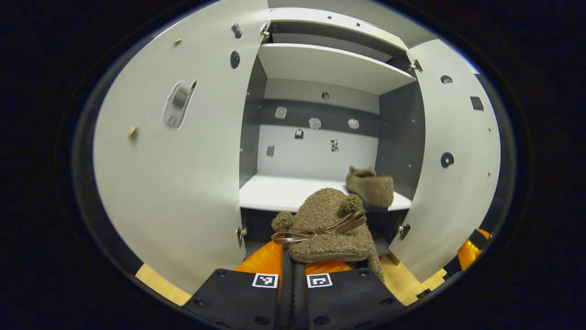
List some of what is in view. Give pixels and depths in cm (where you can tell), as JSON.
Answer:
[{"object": "open shoe cabinet", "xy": [321, 68], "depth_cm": 36.4}, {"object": "brown fuzzy shoe", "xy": [326, 223]}]

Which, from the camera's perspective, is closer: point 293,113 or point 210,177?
point 210,177

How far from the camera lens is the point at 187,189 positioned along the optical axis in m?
0.131

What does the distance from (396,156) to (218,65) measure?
0.575 m

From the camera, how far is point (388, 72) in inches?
10.75

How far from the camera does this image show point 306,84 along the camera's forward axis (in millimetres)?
483

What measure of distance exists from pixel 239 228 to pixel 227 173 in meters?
0.177

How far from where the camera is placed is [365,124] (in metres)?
0.539

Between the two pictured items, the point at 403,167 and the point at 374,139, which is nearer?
the point at 403,167

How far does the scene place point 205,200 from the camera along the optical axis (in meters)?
0.172

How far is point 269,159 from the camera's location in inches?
22.46

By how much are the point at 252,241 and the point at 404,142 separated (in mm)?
644

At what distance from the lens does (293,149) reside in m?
0.563

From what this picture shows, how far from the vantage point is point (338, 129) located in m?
0.544

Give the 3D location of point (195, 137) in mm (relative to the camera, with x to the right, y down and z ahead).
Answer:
(-110, -39, 138)

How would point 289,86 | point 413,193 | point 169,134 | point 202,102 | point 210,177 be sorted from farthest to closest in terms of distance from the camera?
point 289,86, point 413,193, point 210,177, point 202,102, point 169,134

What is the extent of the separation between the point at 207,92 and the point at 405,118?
55.4cm

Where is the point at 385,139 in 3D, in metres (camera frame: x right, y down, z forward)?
(0.384, -0.129, 0.505)
